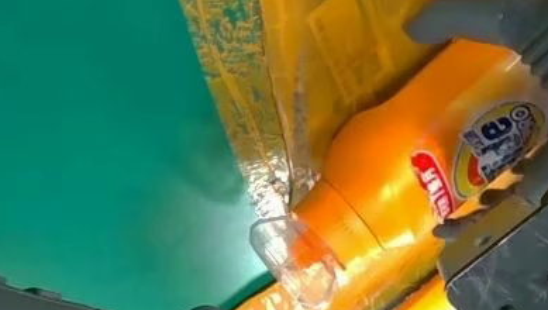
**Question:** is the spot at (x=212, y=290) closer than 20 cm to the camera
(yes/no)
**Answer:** no

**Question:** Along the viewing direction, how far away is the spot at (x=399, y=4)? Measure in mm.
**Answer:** 274 mm

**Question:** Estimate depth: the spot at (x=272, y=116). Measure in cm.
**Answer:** 27.9 cm

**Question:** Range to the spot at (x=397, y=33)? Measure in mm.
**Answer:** 284 mm

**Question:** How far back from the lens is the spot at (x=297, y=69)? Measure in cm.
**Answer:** 26.8 cm

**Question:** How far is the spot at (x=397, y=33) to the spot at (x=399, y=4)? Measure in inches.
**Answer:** 0.6 in

